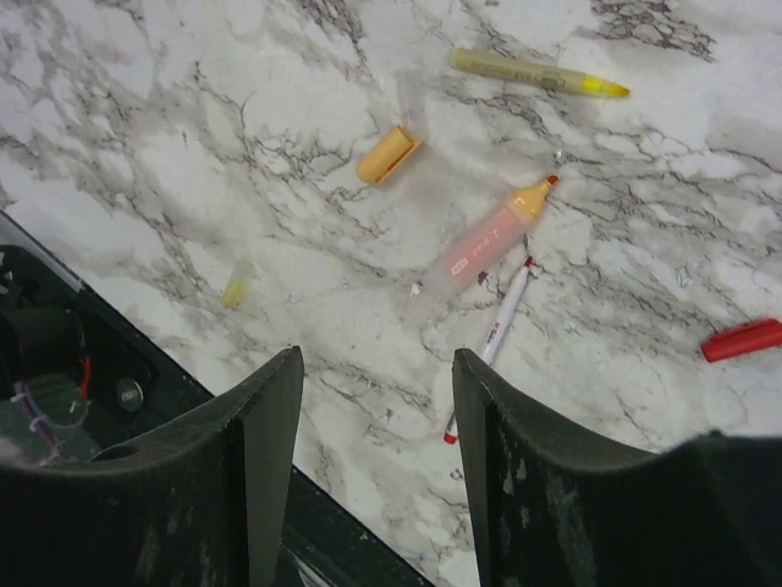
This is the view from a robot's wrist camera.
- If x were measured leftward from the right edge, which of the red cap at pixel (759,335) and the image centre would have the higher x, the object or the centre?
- The centre.
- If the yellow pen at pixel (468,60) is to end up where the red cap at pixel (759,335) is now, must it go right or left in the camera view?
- Right.
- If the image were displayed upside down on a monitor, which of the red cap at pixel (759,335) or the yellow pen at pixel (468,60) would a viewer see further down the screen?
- The yellow pen.
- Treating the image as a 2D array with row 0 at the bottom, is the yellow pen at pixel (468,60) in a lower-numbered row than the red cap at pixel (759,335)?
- No.
